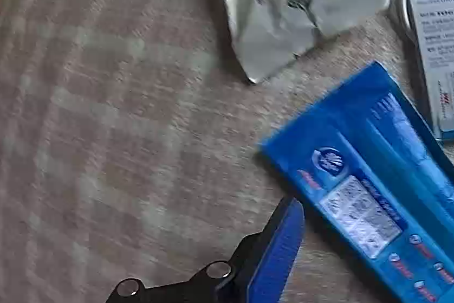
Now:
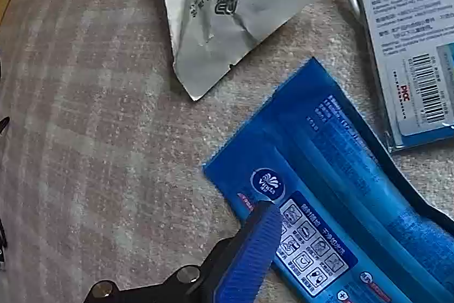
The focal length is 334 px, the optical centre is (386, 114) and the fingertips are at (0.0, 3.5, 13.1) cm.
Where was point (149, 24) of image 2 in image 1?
[193, 0]
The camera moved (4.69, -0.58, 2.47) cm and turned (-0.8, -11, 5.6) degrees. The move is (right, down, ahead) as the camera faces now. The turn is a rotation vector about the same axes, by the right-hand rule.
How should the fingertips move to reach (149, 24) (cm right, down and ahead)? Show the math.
Match in image 1: (193, 0)
Lens distortion: too large to triangulate
Depth ~ 13.6 cm
Right of the camera ~ -12.2 cm
Down from the camera ~ -4.7 cm
Offset = (right, down, depth) - fingertips = (-12.2, -4.7, 13.6) - (0.0, 3.5, 13.1) = (-12.2, -8.2, 0.5) cm
Between the fingers? no
